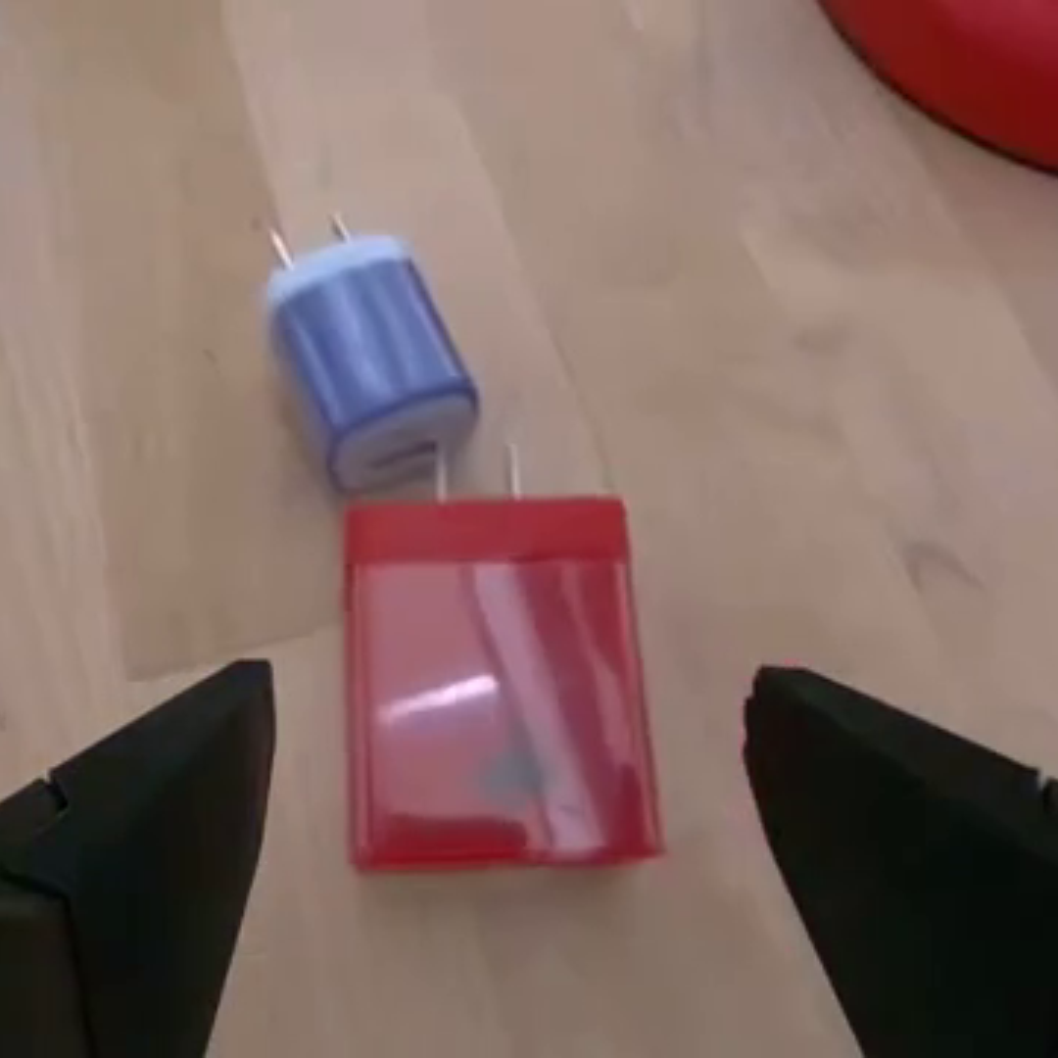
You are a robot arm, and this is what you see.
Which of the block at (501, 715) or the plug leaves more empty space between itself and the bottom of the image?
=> The plug
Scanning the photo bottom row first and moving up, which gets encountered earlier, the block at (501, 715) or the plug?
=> The block
